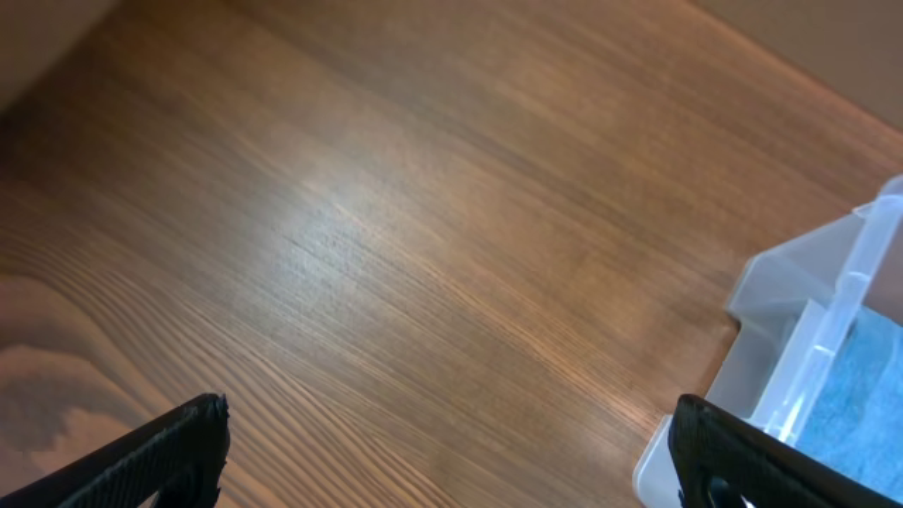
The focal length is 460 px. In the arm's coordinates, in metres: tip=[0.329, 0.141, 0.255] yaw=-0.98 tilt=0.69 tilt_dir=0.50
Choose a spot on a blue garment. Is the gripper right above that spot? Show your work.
Blue garment: at (851, 438)
Where the gripper would land: (425, 376)
Offset right in the image ≈ 0.280 m
Offset up in the image ≈ -0.037 m
Image right, in the arm's axes = (cos(yaw), sin(yaw)) = (cos(-0.98), sin(-0.98)) = (0.557, -0.830)
Image up, in the arm's axes = (-sin(yaw), cos(yaw)) = (0.830, 0.557)
Move = offset right × image right + offset up × image up = 0.280 × (0.557, -0.830) + (-0.037) × (0.830, 0.557) = (0.125, -0.253) m
Target = tip + move = (0.329, 0.141) + (0.125, -0.253) = (0.454, -0.112) m
Distance to move = √(0.125² + (-0.253)²) = 0.282 m
Lined up (within 0.02 m)? 0.282 ≥ 0.02, so no
